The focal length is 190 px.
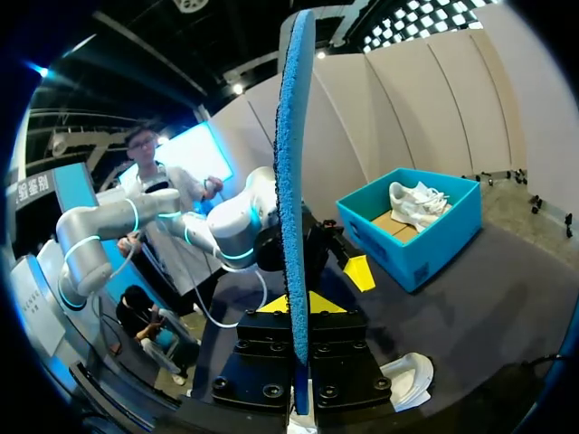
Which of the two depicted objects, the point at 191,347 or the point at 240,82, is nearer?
the point at 191,347

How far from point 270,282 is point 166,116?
584.5 centimetres

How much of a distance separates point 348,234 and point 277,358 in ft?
2.159

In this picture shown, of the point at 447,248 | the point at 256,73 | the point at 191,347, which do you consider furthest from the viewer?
the point at 256,73

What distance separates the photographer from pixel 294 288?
0.070 metres

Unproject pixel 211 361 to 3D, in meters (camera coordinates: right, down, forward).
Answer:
(-0.274, 0.417, 0.410)

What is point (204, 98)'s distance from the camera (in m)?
4.079

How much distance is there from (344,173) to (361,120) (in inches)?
22.06

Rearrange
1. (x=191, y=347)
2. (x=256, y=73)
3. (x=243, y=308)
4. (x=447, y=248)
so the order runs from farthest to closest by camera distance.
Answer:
1. (x=256, y=73)
2. (x=191, y=347)
3. (x=243, y=308)
4. (x=447, y=248)

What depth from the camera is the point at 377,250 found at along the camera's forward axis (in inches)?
17.64

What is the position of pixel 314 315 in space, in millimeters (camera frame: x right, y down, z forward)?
(6, 46, 86)

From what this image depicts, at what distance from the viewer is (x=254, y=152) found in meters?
1.728

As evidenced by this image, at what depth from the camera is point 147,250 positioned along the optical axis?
1.960 meters

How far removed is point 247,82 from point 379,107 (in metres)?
4.622

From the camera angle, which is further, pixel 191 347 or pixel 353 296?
pixel 191 347

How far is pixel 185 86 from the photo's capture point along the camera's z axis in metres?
3.498

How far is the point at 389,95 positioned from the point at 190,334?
3.275 meters

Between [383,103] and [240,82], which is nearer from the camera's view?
[383,103]

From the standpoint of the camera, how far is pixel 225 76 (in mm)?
3958

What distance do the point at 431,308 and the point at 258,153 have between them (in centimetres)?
180.6

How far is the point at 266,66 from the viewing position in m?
4.102

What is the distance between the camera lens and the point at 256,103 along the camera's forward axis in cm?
152.8

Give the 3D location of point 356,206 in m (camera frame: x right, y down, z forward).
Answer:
(0.194, -0.056, 0.664)
